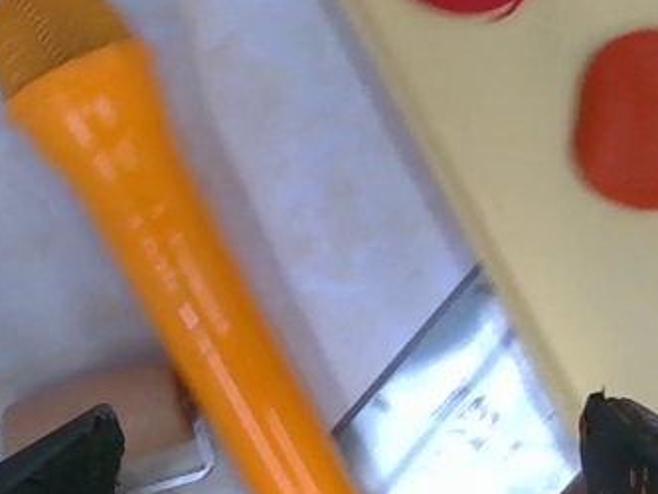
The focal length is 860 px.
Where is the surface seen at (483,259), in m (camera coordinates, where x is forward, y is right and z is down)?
(0.296, 0.054, 0.005)

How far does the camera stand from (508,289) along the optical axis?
0.973ft

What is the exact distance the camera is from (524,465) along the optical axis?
0.299 meters

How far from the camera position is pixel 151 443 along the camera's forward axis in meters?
0.276

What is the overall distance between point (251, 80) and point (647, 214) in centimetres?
14.4

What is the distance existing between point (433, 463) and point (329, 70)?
5.59 inches

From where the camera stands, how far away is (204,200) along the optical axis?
0.980ft

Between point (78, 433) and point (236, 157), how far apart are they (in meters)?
0.182

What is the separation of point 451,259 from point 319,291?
0.156 feet

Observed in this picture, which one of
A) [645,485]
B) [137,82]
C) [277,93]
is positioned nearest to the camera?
[645,485]

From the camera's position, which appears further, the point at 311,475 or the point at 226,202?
the point at 226,202

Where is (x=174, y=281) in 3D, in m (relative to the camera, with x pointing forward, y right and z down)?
(0.265, -0.047, 0.011)

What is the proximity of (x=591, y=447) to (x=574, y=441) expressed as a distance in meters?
0.166

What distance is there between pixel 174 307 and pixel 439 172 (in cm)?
10.1

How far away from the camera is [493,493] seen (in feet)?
0.982

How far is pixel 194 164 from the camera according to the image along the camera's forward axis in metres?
0.299

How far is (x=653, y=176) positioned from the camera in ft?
0.951

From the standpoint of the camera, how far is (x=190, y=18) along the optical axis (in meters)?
0.297

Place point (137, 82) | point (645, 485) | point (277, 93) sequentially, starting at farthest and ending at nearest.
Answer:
point (277, 93), point (137, 82), point (645, 485)

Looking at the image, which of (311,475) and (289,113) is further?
(289,113)

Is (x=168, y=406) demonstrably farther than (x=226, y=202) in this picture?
No

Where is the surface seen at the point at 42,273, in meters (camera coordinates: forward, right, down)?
(0.301, -0.099, 0.010)

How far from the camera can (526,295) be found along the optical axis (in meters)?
0.296
